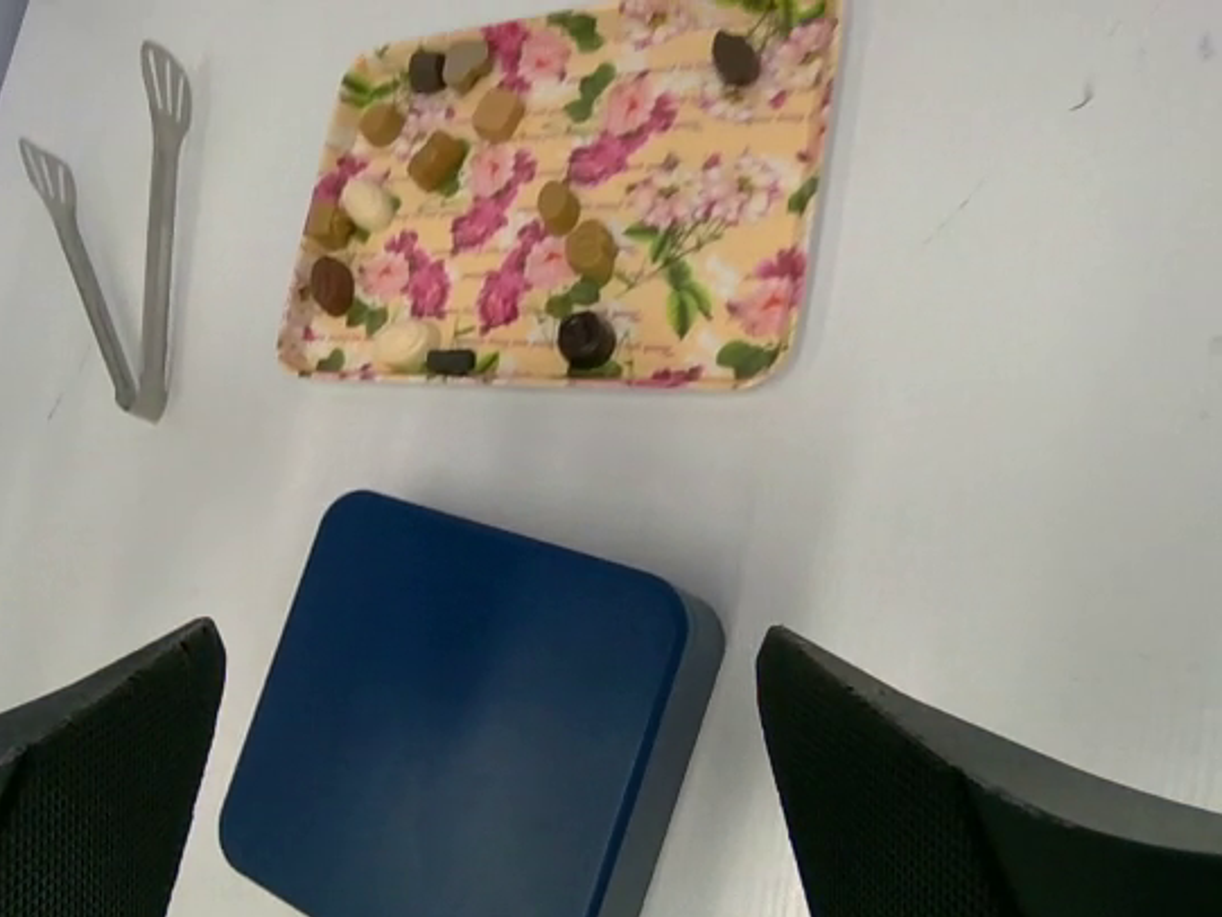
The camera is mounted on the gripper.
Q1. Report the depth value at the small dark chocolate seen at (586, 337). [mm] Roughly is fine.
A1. 424 millimeters

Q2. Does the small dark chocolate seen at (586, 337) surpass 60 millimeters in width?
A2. No

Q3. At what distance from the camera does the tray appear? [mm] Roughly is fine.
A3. 432 millimeters

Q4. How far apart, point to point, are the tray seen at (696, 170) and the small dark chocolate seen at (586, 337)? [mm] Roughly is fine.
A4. 101 millimeters

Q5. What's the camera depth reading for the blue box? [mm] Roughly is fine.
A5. 352 millimeters

